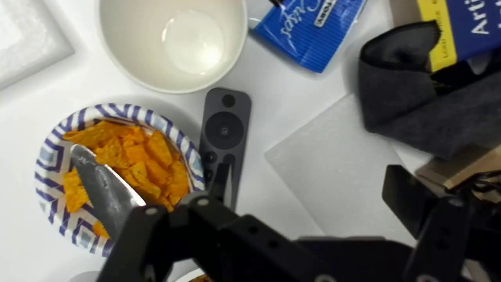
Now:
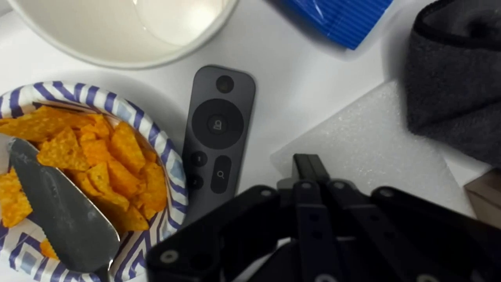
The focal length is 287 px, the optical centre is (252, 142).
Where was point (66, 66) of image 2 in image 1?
[112, 92]
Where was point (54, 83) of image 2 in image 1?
[109, 104]
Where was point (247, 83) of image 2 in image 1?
[245, 99]
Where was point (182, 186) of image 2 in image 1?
[201, 176]
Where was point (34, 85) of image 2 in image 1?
[95, 106]
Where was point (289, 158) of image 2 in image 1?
[279, 154]
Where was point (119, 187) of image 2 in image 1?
[154, 179]
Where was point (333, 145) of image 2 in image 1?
[311, 143]
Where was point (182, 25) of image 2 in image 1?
[197, 60]
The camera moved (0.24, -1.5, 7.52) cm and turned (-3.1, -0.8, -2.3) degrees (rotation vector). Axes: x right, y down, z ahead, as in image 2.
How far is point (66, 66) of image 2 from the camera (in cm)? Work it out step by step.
Same point in image 1: (112, 92)
Lens distortion: small
Without the rotation = (112, 92) rotated by (3.1, 0.8, 2.3) degrees = (118, 71)
Shift in x = 118 - 66 = 52 px
Pixels from centre = 118 - 252 = -134 px
Depth = (focal length × move right - pixels from centre × move ahead) / shift = (287 × 0.24 - (-134) × 7.52) / 52 = (68.88 - (-1007.68)) / 52 = 1076.56 / 52 = 20.7 cm
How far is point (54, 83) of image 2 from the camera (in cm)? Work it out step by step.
Same point in image 1: (109, 104)
Lens distortion: small
Without the rotation = (109, 104) rotated by (3.1, 0.8, 2.3) degrees = (115, 83)
Shift in x = 115 - 54 = 61 px
Pixels from centre = 115 - 252 = -137 px
Depth = (focal length × move right - pixels from centre × move ahead) / shift = (287 × 0.24 - (-137) × 7.52) / 61 = (68.88 - (-1030.24)) / 61 = 1099.12 / 61 = 18.0 cm
